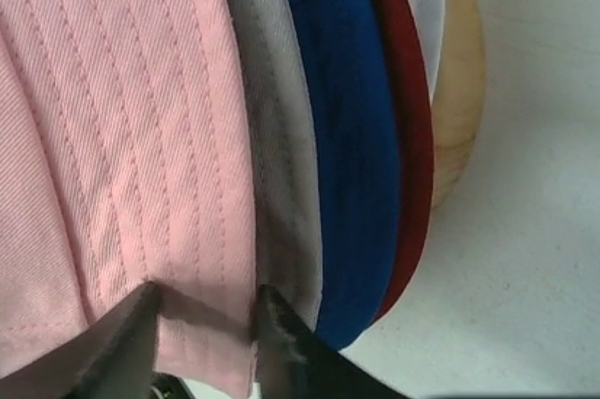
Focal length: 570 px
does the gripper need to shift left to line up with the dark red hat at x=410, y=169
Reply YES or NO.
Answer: NO
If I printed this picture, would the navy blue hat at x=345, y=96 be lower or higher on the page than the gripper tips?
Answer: higher
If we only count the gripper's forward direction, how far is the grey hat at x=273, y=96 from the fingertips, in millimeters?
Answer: 21 millimetres
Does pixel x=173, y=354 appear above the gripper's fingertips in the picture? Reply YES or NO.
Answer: NO
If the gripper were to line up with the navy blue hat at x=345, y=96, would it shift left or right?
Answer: right
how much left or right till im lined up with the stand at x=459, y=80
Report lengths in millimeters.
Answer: right by 91 millimetres
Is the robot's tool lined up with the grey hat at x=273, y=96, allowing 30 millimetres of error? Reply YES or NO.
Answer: NO
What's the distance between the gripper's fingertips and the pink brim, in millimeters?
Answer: 2 millimetres
